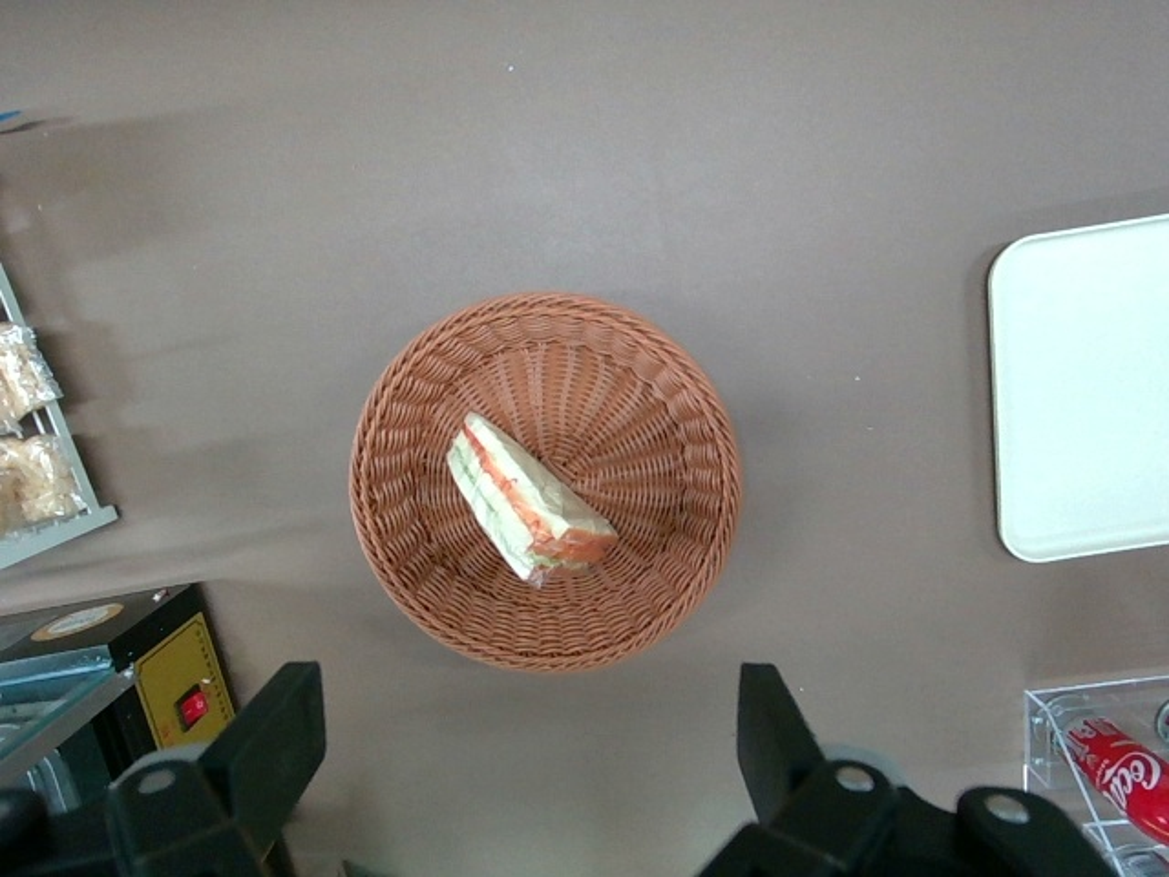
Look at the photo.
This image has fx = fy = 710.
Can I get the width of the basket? 29.1 centimetres.
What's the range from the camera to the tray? 56.2 centimetres.
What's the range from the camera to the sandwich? 48.1 centimetres.
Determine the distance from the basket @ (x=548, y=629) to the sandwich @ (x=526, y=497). 14.6 centimetres.
